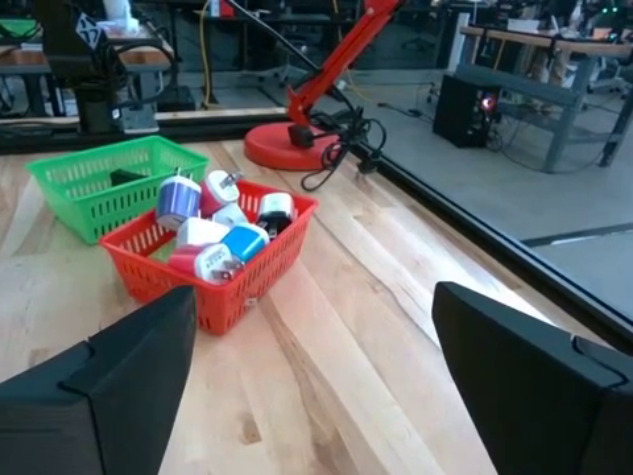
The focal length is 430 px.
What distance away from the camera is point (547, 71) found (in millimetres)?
3226

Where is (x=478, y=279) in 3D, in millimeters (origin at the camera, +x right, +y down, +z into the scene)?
(147, 38, 403)

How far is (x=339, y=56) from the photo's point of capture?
0.506 metres

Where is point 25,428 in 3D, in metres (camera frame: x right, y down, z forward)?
(-0.032, 0.021, 0.044)

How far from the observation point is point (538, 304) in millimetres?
378

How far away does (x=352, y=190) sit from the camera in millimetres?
553

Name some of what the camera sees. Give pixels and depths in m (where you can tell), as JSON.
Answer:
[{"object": "red bin", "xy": [219, 309], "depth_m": 0.283}, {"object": "green bin", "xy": [110, 185]}]

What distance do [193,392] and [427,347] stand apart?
16.9 cm

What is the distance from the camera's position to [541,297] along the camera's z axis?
0.388m

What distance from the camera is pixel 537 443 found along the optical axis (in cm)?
7.4

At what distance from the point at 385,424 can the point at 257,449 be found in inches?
3.08

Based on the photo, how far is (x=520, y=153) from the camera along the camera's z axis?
331.4 centimetres

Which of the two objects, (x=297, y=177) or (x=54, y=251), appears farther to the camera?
(x=297, y=177)

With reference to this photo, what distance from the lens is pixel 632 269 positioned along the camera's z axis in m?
2.013

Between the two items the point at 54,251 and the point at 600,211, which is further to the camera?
the point at 600,211

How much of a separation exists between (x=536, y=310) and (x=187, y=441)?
0.293 m

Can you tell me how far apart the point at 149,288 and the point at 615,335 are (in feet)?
1.159

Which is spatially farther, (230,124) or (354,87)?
(354,87)
